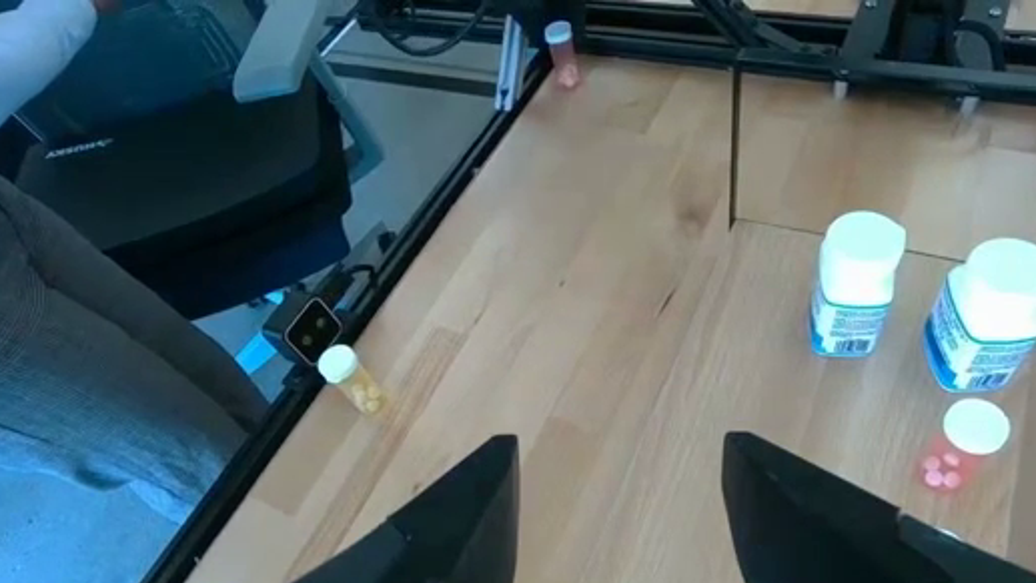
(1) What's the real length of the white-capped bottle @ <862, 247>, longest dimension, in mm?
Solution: 88 millimeters
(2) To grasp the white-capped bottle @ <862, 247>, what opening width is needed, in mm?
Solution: 39 millimeters
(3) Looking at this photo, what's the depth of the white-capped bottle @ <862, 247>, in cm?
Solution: 34.1 centimeters
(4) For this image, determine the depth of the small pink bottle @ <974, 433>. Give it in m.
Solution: 0.301 meters
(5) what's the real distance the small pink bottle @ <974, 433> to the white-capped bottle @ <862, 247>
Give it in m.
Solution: 0.108 meters
